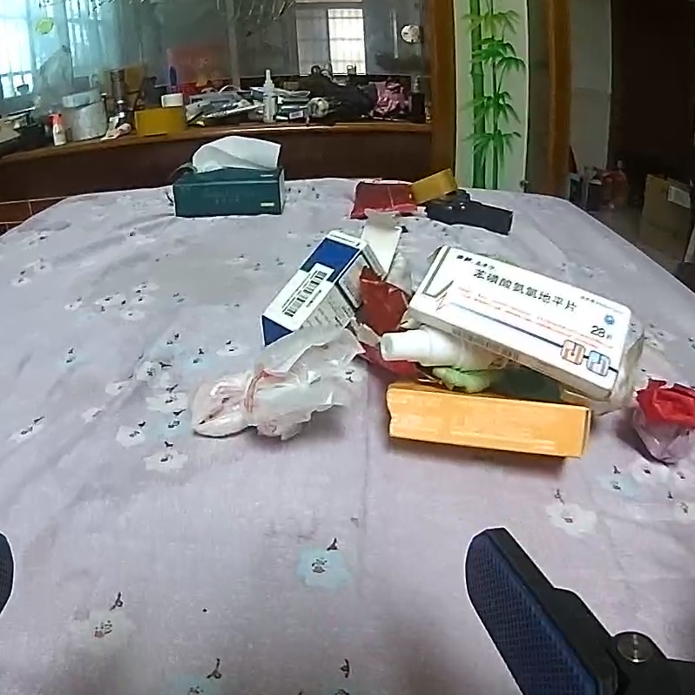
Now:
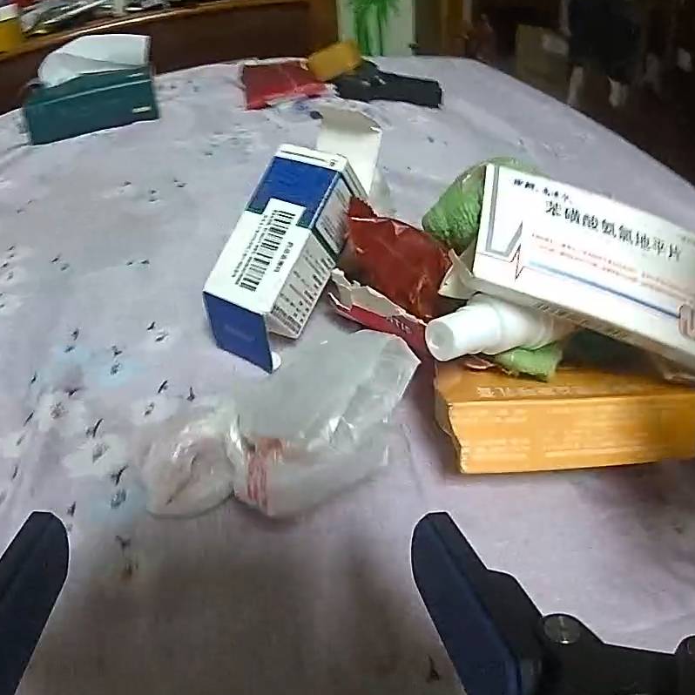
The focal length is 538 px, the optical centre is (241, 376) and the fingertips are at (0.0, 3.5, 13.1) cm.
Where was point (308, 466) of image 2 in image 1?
[278, 387]
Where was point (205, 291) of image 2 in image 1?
[263, 315]
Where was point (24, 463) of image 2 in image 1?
[119, 397]
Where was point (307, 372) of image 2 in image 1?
[288, 340]
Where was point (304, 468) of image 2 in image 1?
[279, 384]
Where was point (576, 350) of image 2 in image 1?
[501, 380]
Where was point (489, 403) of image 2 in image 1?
[415, 391]
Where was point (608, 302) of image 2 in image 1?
[504, 332]
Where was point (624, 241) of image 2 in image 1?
[529, 296]
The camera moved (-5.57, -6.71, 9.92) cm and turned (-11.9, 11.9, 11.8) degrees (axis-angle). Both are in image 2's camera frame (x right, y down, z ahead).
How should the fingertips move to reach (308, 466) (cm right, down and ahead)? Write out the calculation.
Same point in image 1: (278, 387)
Lens distortion: small
Corrected for the turn = (278, 387) rotated by (11.9, -11.9, -11.8) degrees = (155, 278)
Parallax in y = 278 - 466 = -188 px
Pixels from centre = 278 - 376 = -98 px
Depth = (focal length * move down - pixels from centre * move ahead) / parallax = (538 * (-6.71) - (-98) * 9.92) / (-188) = (-3609.98 - (-972.16)) / (-188) = -2637.82 / (-188) = 14.0 cm
Right of the camera = (x - centre x) * depth / focal length = (308 - 241) * 14.0 / 538 = 1.7 cm
Down from the camera = (y - centre y) * depth / focal length = (466 - 376) * 14.0 / 538 = 2.3 cm
Offset = (right, down, depth) - fingertips = (1.7, 2.3, 14.0) - (0.0, 3.5, 13.1) = (1.7, -1.2, 0.9) cm
Would closing now pinch that exact spot? maybe
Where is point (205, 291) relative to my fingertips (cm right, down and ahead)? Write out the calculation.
Same point in image 1: (263, 315)
Lens distortion: small
Corrected for the turn = (263, 315) rotated by (11.9, -11.9, -11.8) degrees = (123, 204)
Parallax in y = 204 - 291 = -87 px
Pixels from centre = 204 - 376 = -172 px
Depth = (focal length * move down - pixels from centre * move ahead) / parallax = (538 * (-6.71) - (-172) * 9.92) / (-87) = (-3609.98 - (-1706.24)) / (-87) = -1903.74 / (-87) = 21.9 cm
Right of the camera = (x - centre x) * depth / focal length = (205 - 241) * 21.9 / 538 = -1.5 cm
Down from the camera = (y - centre y) * depth / focal length = (291 - 376) * 21.9 / 538 = -3.5 cm
Offset = (right, down, depth) - fingertips = (-1.5, -3.5, 21.9) - (0.0, 3.5, 13.1) = (-1.5, -7.0, 8.8) cm
Would closing now pinch that exact spot? no
